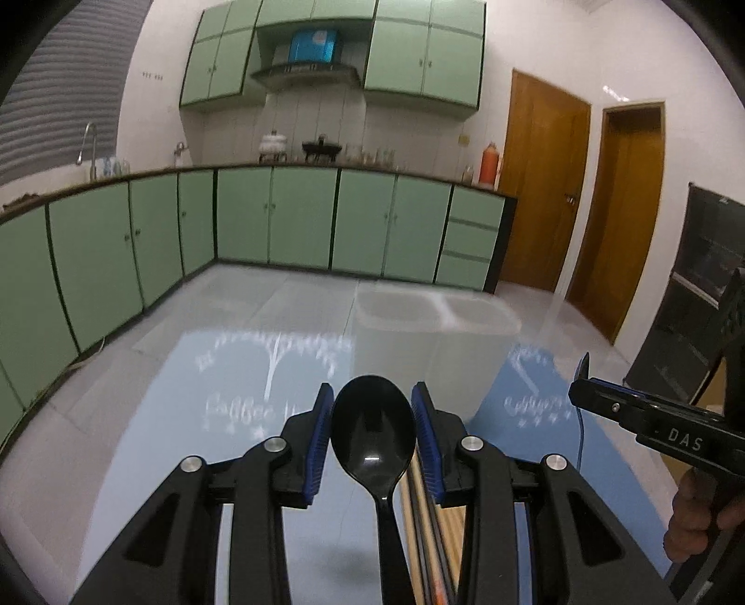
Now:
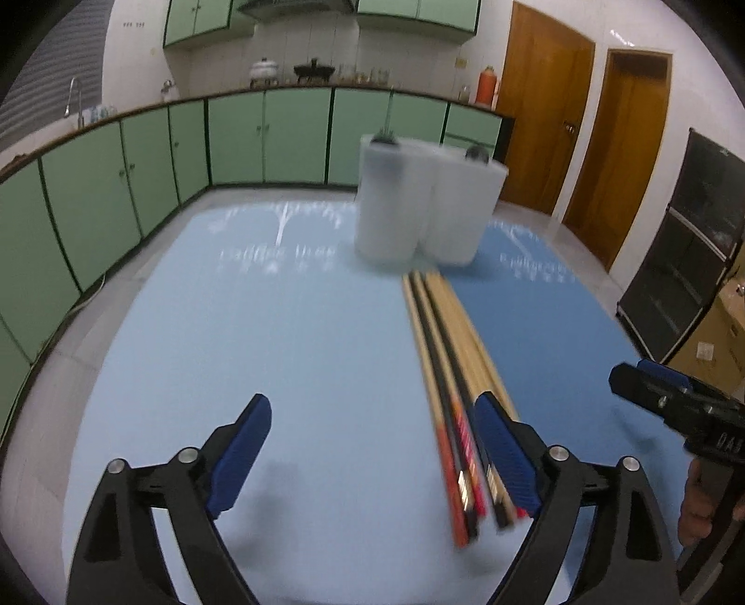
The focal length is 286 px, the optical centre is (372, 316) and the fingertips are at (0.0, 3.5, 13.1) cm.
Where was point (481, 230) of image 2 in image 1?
[488, 389]
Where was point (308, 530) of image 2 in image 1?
out of view
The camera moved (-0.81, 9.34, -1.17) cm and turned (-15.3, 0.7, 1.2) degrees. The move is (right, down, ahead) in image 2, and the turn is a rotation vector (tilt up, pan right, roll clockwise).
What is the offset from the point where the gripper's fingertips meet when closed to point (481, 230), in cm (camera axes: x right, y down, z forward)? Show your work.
In image 1: (488, 389)
Lens distortion: too large to triangulate
Estimated depth ≈ 28.9 cm
Right of the camera ≈ 12.0 cm
Down from the camera ≈ -9.5 cm
From the fingertips = (right, down, depth) - fingertips = (12.0, -9.5, 28.9) - (0.0, 3.5, 13.1) = (12.0, -13.0, 15.8) cm
Would closing now pinch that exact spot? no
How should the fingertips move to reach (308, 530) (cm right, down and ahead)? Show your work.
In image 1: out of view, so can't triangulate
Estimated depth ≈ 11.4 cm
Right of the camera ≈ -3.3 cm
Down from the camera ≈ 11.0 cm
From the fingertips = (right, down, depth) - fingertips = (-3.3, 11.0, 11.4) - (0.0, 3.5, 13.1) = (-3.3, 7.5, -1.7) cm
Would closing now pinch that exact spot? no
